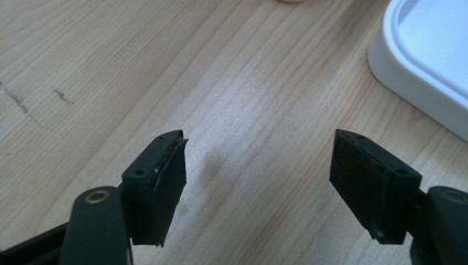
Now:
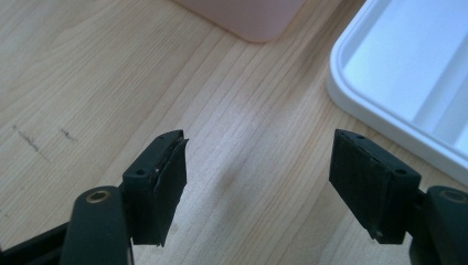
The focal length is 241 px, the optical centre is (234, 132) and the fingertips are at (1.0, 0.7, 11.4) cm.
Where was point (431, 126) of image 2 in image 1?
out of view
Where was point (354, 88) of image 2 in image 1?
[409, 53]
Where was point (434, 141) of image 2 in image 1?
out of view
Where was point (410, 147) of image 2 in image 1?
[462, 131]
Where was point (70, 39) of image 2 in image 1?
out of view
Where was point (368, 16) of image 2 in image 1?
out of view
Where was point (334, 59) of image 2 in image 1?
[391, 14]
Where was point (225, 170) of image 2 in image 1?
[245, 147]
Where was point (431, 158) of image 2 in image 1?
out of view
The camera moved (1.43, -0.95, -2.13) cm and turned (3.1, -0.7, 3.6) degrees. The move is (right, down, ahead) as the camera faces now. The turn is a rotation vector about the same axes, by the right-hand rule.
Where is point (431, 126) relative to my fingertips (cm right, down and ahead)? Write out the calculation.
Match in image 1: out of view, so can't triangulate
Estimated depth: about 15.0 cm
Right of the camera: about 12.5 cm
Down from the camera: about -0.4 cm
Offset = (right, down, depth) - fingertips = (12.5, -0.4, 15.0) - (1.0, 0.7, 11.4) = (11.5, -1.1, 3.6) cm
Between the fingers? no
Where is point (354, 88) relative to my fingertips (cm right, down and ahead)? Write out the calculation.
Match in image 1: (409, 53)
Lens distortion: small
Without the rotation = (409, 53) rotated by (-3.1, 0.7, -3.6) degrees = (406, 56)
Disparity in x = 406 - 354 = 52 px
Pixels from centre = 406 - 234 = 172 px
Depth = (focal length * move right - pixels from centre * move ahead) / disparity = (241 * 1.43 - 172 * (-2.13)) / 52 = (344.63 - (-366.36)) / 52 = 710.99 / 52 = 13.7 cm
Right of the camera = (x - centre x) * depth / focal length = (354 - 234) * 13.7 / 241 = 6.8 cm
Down from the camera = (y - centre y) * depth / focal length = (88 - 132) * 13.7 / 241 = -2.5 cm
Offset = (right, down, depth) - fingertips = (6.8, -2.5, 13.7) - (1.0, 0.7, 11.4) = (5.8, -3.2, 2.3) cm
Between the fingers? no
